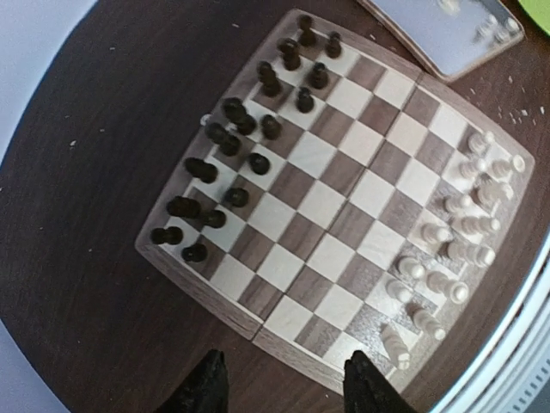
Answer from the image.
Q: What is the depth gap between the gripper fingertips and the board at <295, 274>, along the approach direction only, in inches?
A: 5.0
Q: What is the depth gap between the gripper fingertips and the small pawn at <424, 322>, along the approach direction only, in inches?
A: 3.2
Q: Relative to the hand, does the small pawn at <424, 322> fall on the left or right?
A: right
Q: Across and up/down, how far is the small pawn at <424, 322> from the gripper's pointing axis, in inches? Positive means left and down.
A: -4.2, 2.7
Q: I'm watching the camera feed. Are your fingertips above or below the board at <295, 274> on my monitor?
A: below
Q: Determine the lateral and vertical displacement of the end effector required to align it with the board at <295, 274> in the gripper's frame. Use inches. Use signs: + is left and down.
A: -0.3, 2.1
